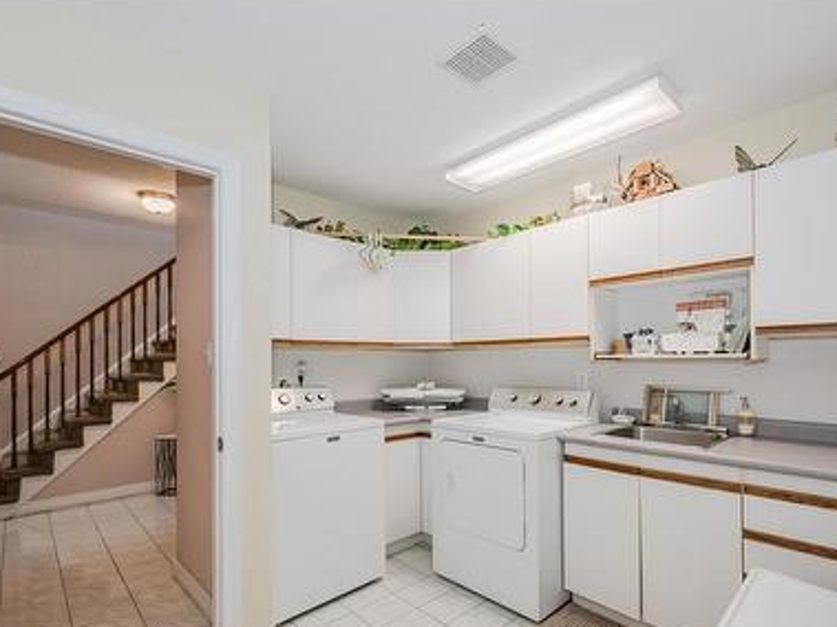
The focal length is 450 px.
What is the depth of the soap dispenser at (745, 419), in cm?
222.3
